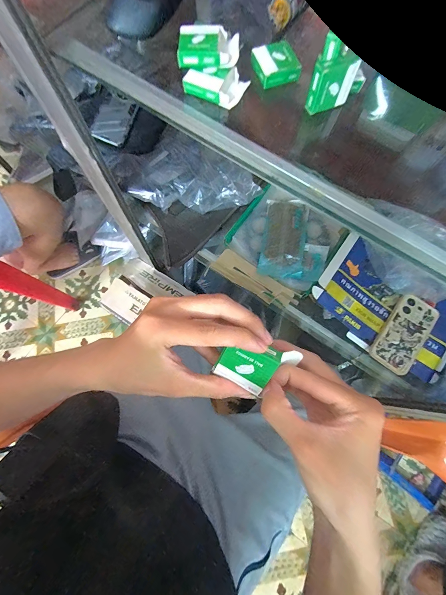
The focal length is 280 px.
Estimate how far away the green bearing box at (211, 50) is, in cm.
31.8
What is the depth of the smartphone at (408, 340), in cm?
57.5
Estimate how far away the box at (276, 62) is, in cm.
33.2
